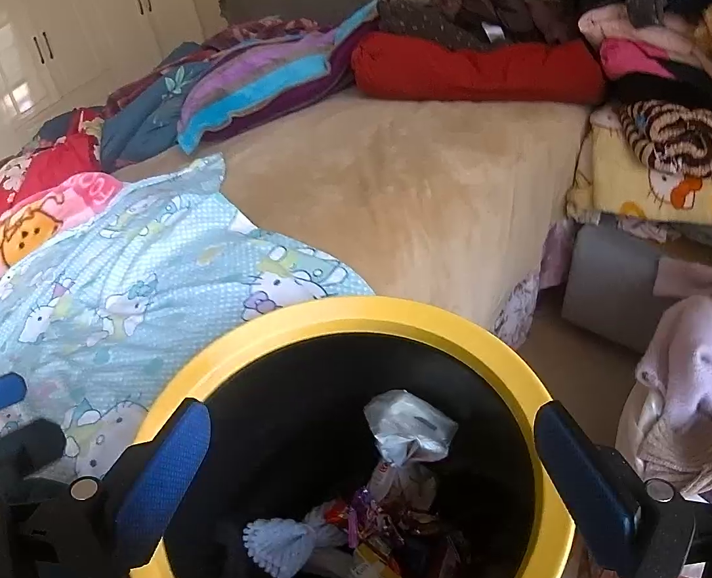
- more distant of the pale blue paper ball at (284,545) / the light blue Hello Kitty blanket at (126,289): The light blue Hello Kitty blanket.
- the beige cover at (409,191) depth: 46.7 cm.
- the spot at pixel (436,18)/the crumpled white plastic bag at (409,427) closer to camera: The crumpled white plastic bag at (409,427).
